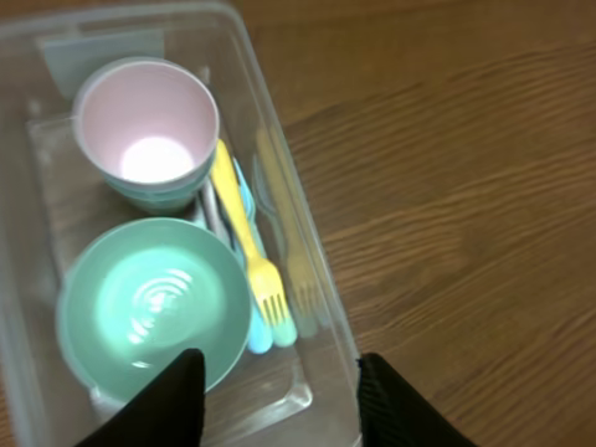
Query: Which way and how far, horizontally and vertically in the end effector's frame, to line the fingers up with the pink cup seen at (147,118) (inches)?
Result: left: 3.1, then up: 1.0
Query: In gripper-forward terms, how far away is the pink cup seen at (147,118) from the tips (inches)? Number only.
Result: 6.4
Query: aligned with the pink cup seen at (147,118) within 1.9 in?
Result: No
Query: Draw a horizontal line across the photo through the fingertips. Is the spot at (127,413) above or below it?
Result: Below
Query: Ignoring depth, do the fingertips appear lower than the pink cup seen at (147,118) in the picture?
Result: Yes
